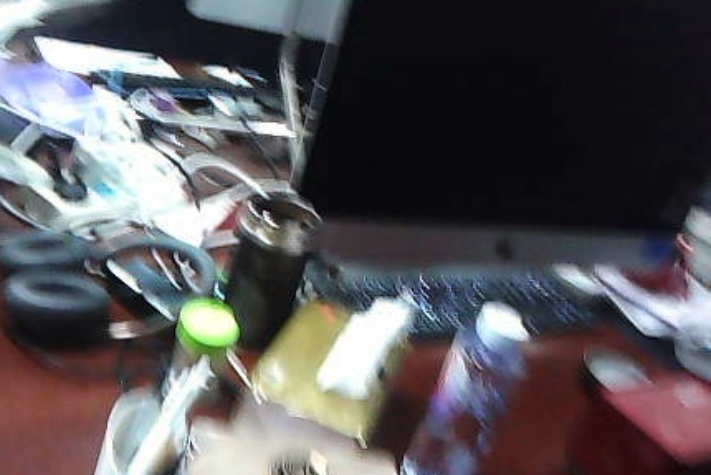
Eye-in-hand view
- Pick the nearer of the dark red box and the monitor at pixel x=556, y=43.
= dark red box
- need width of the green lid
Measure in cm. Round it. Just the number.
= 6
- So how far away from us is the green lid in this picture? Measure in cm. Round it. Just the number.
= 67
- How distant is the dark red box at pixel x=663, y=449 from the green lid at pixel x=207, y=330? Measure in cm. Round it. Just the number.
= 41
